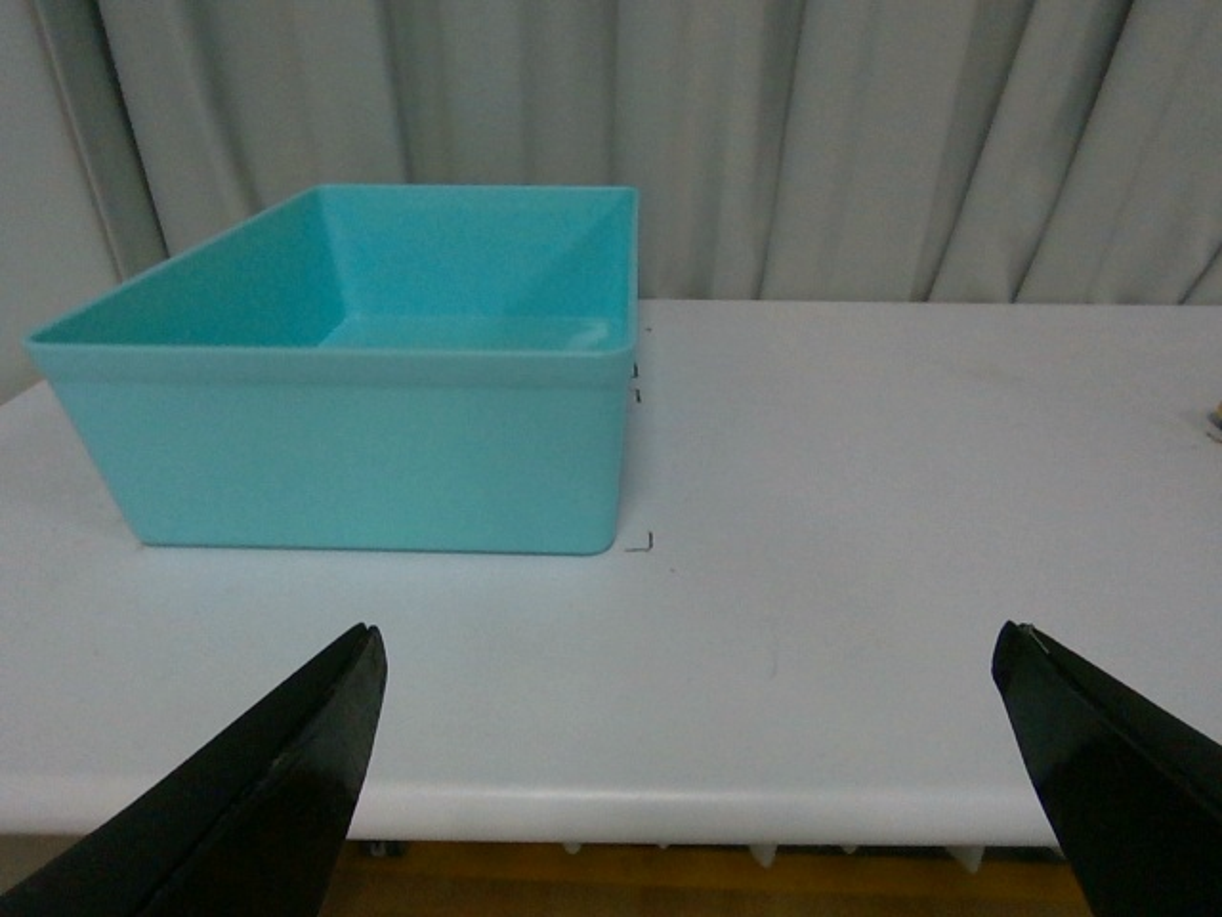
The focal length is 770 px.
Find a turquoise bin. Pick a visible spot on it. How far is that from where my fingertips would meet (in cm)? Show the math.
Where the fingertips would meet: at (677, 630), depth: about 10.2 cm
Turquoise bin: at (379, 314), depth: about 61.7 cm
Forward = object depth - fingertip depth = 61.7 - 10.2 = 51.5 cm
Right of the fingertips: about -19.7 cm
Down from the fingertips: about -14.7 cm
Straight-line distance = sqrt(forward^2 + right^2 + down^2) = sqrt(51.5^2 + (-19.7)^2 + (-14.7)^2) = 57.1 cm
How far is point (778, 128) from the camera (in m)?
0.569
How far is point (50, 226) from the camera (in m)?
0.529
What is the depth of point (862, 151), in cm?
57.3
